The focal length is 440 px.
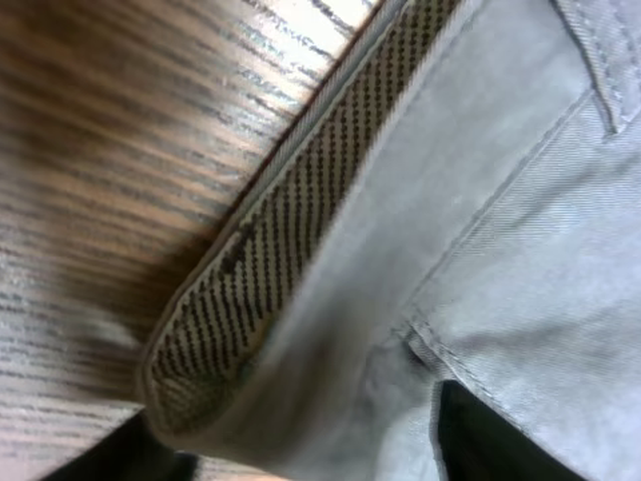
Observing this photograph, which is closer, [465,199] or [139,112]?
[139,112]

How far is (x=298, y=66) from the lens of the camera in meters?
0.072

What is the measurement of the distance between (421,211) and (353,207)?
0.016m

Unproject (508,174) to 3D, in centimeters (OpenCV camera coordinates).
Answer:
(4.1, -1.4, 9.4)

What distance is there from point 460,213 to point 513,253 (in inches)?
0.82

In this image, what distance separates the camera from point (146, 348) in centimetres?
8.7

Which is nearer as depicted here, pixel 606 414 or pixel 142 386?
pixel 142 386

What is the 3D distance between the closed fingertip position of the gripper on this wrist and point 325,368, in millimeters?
6

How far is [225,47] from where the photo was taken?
69 mm

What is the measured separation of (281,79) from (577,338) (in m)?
0.116

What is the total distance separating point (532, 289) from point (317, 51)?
0.266 ft

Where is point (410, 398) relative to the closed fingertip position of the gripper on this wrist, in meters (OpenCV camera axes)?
(0.023, 0.007, 0.017)

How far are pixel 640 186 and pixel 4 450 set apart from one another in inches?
6.24

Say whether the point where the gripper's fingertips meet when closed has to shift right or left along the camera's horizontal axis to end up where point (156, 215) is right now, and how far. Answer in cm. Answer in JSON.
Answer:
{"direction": "left", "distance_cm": 2.9}

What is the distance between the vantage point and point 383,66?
0.246ft

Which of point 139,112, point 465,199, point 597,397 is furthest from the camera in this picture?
point 597,397

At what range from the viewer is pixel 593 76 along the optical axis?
0.089 meters

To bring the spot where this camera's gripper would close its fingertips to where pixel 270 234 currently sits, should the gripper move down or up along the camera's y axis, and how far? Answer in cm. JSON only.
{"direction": "up", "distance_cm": 3.5}

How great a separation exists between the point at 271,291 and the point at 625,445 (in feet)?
0.576

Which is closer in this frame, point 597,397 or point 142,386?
point 142,386

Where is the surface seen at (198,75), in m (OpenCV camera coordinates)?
(-0.019, -0.026, 0.069)

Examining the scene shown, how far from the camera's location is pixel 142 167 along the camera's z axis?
0.239ft

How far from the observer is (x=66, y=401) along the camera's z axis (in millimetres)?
88

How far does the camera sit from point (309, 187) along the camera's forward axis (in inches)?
3.15

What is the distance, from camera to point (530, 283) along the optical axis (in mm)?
110

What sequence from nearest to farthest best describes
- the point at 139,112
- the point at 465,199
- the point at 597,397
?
1. the point at 139,112
2. the point at 465,199
3. the point at 597,397

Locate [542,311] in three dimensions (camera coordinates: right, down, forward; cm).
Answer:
(6.1, 1.9, 11.7)
